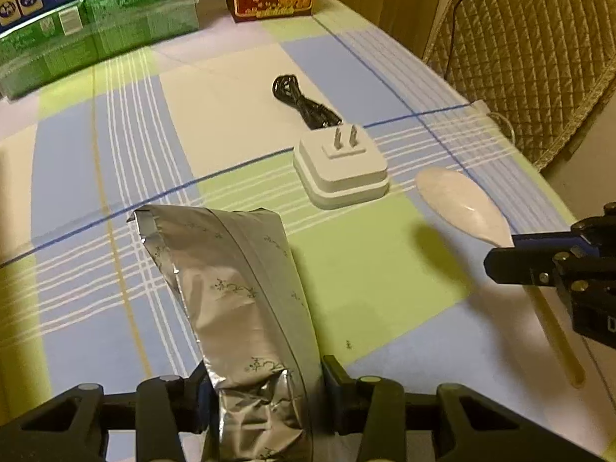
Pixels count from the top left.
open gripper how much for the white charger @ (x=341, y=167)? Best guess: 65 millimeters.
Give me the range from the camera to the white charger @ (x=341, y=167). 253 millimeters, roughly.
